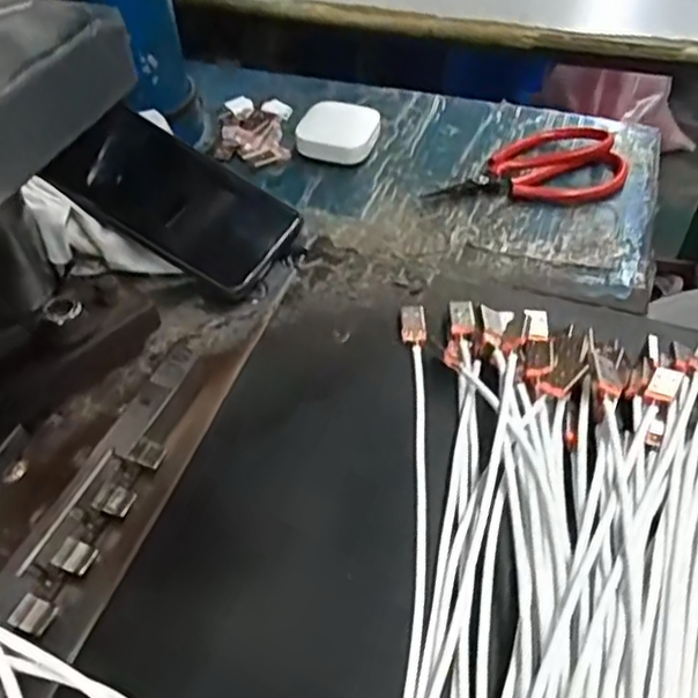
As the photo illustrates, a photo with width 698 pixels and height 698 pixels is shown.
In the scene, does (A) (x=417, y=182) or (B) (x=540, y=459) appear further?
(A) (x=417, y=182)

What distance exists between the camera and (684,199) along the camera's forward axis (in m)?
1.85

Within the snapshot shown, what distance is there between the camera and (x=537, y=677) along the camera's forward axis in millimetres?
227

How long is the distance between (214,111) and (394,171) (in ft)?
0.46

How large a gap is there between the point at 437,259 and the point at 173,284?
0.479 ft

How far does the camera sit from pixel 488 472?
290 millimetres

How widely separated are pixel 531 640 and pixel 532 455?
0.242 ft

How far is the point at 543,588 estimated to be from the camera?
0.813 ft

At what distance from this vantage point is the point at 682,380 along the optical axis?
314 millimetres

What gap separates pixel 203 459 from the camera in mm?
307

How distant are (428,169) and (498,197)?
0.05 m

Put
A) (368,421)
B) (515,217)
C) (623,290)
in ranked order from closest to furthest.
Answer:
(368,421) → (623,290) → (515,217)

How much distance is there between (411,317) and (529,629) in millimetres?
166

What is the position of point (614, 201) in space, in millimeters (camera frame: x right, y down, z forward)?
(160, -89, 427)

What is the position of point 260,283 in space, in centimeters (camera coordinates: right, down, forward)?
(-4.8, -3.6, 38.5)

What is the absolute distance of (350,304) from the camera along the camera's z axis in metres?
0.37

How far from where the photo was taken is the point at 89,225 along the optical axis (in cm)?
37.3

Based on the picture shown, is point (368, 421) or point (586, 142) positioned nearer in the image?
point (368, 421)

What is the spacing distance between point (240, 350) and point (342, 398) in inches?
2.23

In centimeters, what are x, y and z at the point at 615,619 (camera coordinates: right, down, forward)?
(8.8, 8.9, 23.4)

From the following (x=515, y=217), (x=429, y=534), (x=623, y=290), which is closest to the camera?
(x=429, y=534)

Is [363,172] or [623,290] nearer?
[623,290]

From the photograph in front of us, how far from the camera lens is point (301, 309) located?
1.210 feet
